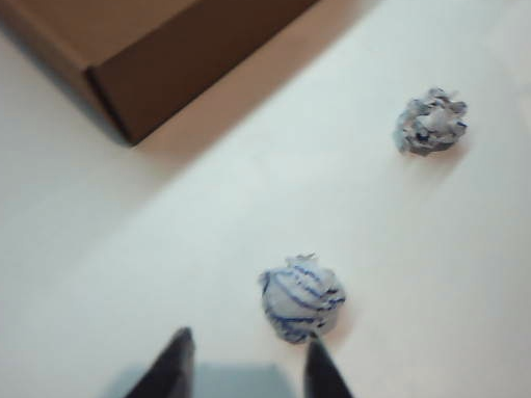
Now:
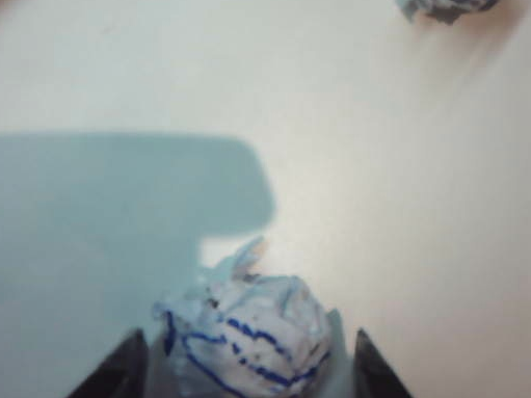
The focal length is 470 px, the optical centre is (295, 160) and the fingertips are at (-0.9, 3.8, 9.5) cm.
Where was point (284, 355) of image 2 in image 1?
[318, 282]
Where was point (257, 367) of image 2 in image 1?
[305, 287]
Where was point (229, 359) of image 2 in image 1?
[293, 281]
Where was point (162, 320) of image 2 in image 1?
[263, 281]
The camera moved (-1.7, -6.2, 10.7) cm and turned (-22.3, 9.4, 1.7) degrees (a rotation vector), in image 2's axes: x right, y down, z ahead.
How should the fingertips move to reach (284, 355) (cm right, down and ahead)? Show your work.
In image 1: (318, 282)
Lens distortion: small
With the camera's turn undone = (318, 282) rotated by (22.3, -9.4, -1.7) degrees = (241, 96)
Disparity in y = 96 - 355 = -259 px
Pixels from centre = 96 - 160 = -64 px
Depth = (focal length * move down - pixels from centre * move ahead) / disparity = (470 * (-6.2) - (-64) * 10.7) / (-259) = (-2914 - (-684.8)) / (-259) = -2229.2 / (-259) = 8.6 cm
Right of the camera = (x - centre x) * depth / focal length = (284 - 295) * 8.6 / 470 = -0.2 cm
Down from the camera = (y - centre y) * depth / focal length = (355 - 160) * 8.6 / 470 = 3.6 cm
Offset = (right, down, depth) - fingertips = (-0.2, 3.6, 8.6) - (-0.9, 3.8, 9.5) = (0.7, -0.2, -0.9) cm
Between the fingers? yes
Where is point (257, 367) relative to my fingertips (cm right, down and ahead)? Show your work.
In image 1: (305, 287)
Lens distortion: small
With the camera's turn undone = (305, 287) rotated by (22.3, -9.4, -1.7) degrees = (228, 102)
Disparity in y = 102 - 367 = -265 px
Pixels from centre = 102 - 160 = -58 px
Depth = (focal length * move down - pixels from centre * move ahead) / disparity = (470 * (-6.2) - (-58) * 10.7) / (-265) = (-2914 - (-620.6)) / (-265) = -2293.4 / (-265) = 8.7 cm
Right of the camera = (x - centre x) * depth / focal length = (257 - 295) * 8.7 / 470 = -0.7 cm
Down from the camera = (y - centre y) * depth / focal length = (367 - 160) * 8.7 / 470 = 3.8 cm
Offset = (right, down, depth) - fingertips = (-0.7, 3.8, 8.7) - (-0.9, 3.8, 9.5) = (0.2, 0.0, -0.8) cm
Between the fingers? yes
